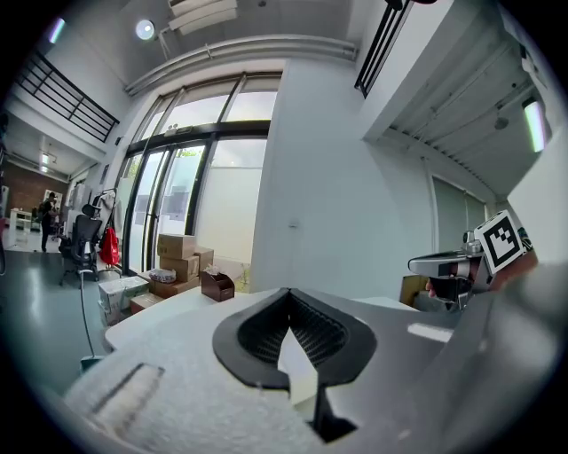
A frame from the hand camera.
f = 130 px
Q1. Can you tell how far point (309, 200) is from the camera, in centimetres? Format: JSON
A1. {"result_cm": 130.3}

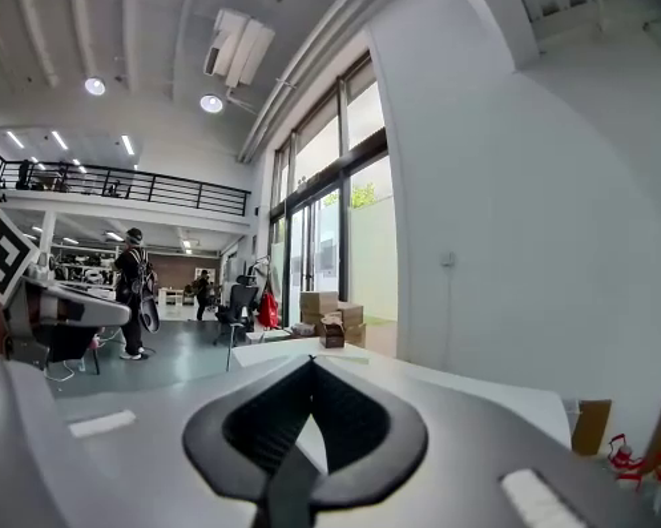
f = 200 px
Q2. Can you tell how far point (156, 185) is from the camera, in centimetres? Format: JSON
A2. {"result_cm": 373.3}

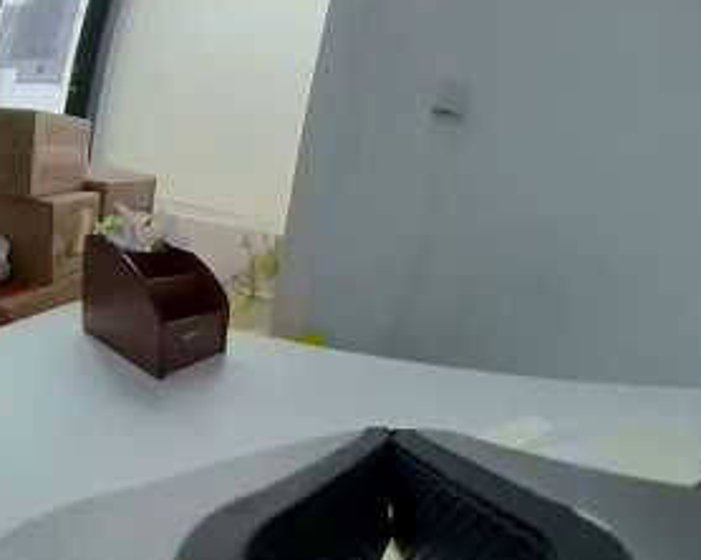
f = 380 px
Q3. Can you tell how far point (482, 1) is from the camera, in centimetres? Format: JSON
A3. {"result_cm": 83.9}

